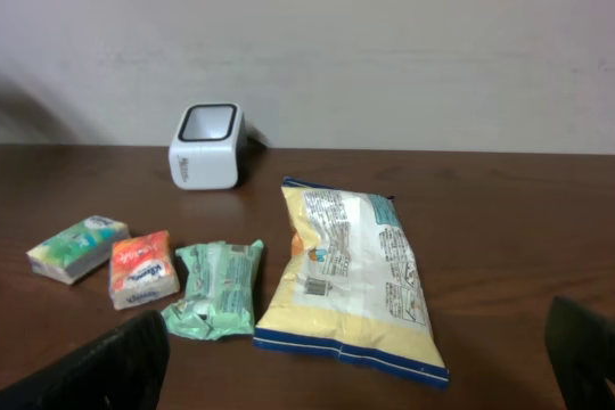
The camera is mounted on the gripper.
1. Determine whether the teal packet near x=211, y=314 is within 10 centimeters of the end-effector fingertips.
No
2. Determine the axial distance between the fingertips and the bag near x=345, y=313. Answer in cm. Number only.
12.0
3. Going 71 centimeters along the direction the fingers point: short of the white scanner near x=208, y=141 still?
No
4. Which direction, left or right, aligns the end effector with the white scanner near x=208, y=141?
left
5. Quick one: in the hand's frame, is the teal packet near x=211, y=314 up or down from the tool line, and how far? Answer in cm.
11.9 down
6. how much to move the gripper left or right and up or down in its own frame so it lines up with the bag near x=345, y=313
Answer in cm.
0.3 left and 9.6 down
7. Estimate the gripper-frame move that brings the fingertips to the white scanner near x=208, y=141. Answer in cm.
18.6 left, 5.6 down and 40.0 forward
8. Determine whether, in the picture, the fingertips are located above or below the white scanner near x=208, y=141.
Below
